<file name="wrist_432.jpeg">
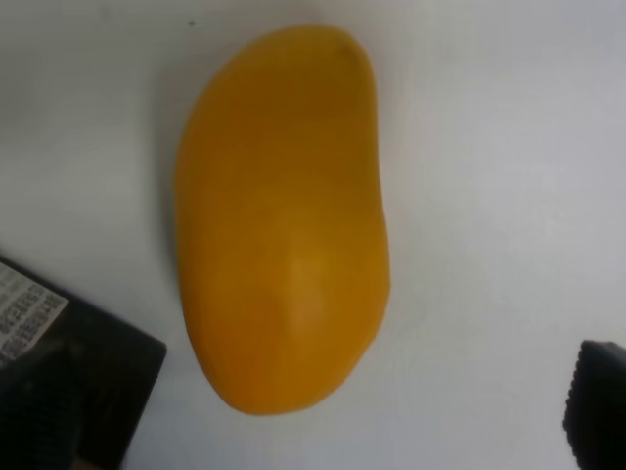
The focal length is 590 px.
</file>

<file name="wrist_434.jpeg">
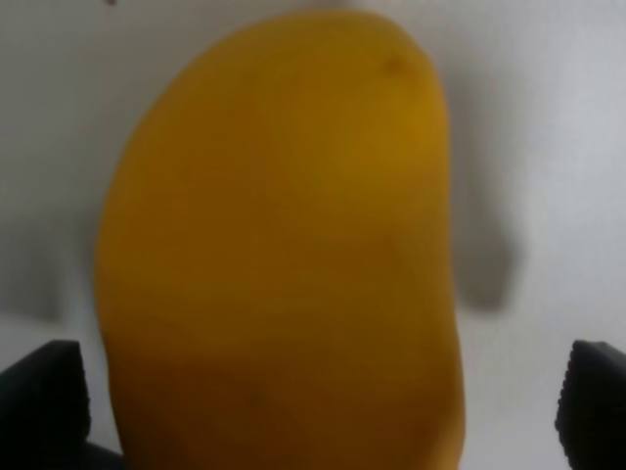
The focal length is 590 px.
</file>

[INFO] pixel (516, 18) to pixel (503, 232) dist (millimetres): 47
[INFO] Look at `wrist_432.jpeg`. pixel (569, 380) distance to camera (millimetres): 239
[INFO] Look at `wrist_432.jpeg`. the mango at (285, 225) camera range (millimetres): 157
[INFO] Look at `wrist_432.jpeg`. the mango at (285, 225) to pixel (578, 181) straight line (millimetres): 116
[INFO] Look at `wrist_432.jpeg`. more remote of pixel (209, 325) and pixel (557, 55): pixel (557, 55)
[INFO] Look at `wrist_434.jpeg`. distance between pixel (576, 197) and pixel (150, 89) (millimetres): 96
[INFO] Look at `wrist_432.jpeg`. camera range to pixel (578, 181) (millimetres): 210
